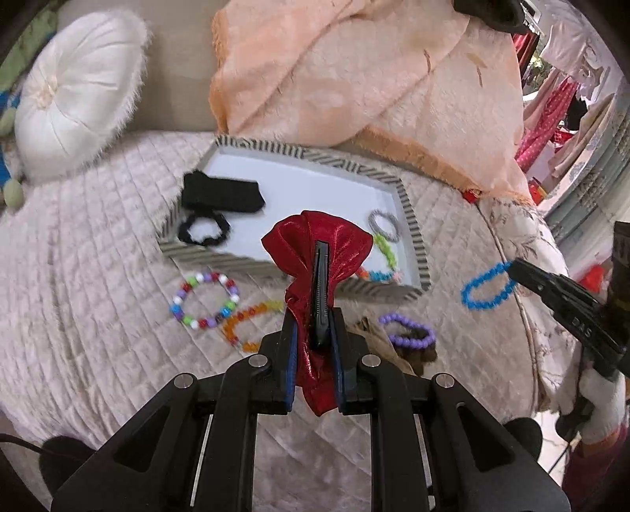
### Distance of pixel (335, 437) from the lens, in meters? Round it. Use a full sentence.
In this image, the depth of pixel (335, 437) is roughly 0.19 meters.

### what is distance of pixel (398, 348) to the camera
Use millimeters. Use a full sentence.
Measured from the camera, pixel (398, 348) is 234 millimeters away.

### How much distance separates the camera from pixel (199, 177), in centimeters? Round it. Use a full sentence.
The camera is separated from pixel (199, 177) by 27 centimeters.

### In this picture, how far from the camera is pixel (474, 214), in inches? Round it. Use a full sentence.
Measured from the camera, pixel (474, 214) is 21 inches away.

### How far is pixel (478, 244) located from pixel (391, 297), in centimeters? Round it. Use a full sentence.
The Euclidean distance from pixel (478, 244) to pixel (391, 297) measures 30 centimeters.

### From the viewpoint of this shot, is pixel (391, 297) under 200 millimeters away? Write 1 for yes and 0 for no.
0

